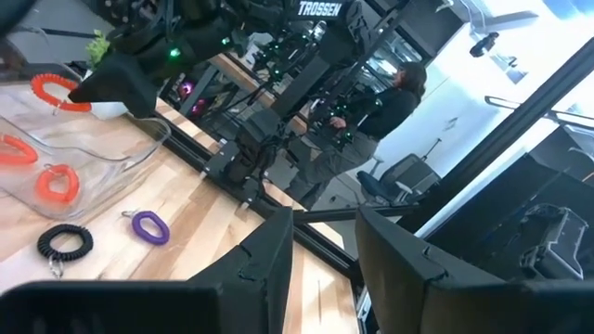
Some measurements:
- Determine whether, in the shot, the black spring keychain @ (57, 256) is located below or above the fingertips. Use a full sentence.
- The black spring keychain @ (57, 256) appears below the fingertips in the shot.
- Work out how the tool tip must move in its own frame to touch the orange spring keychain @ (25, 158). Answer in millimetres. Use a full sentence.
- In the gripper's own frame, the offset from the fingertips to the orange spring keychain @ (25, 158) is 355mm to the left, 58mm down and 259mm forward.
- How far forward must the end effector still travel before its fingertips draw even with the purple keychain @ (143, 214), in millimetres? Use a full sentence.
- Depth-wise, along the approach, the purple keychain @ (143, 214) lies in front of the fingers by 285mm.
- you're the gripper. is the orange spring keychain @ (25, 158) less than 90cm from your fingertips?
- Yes.
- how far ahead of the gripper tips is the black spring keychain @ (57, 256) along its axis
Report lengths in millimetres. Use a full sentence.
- The gripper's remaining advance to be level with the black spring keychain @ (57, 256) is 165mm.
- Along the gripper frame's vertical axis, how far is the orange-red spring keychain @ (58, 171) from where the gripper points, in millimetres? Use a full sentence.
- The gripper's vertical error to the orange-red spring keychain @ (58, 171), expressed in its own frame, is 79mm down.
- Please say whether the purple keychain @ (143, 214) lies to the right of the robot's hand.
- No.
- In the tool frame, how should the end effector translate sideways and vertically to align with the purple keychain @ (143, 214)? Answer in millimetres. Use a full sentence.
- In the end effector's frame, pointing the fingers straight at the purple keychain @ (143, 214) calls for a shift of 235mm to the left and 152mm down.
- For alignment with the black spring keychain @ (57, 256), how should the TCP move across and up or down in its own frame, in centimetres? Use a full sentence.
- The sideways and vertical offset from the gripper's axis to the black spring keychain @ (57, 256) is 26.5cm to the left and 13.7cm down.
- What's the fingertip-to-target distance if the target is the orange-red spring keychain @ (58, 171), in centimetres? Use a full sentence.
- The orange-red spring keychain @ (58, 171) lies roughly 42.9cm from the fingertips.
